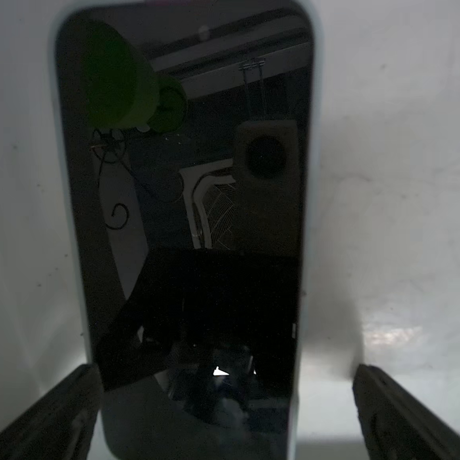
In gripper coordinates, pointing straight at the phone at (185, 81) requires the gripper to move up.
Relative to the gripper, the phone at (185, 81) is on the left.
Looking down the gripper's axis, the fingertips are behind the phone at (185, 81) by 24 millimeters.
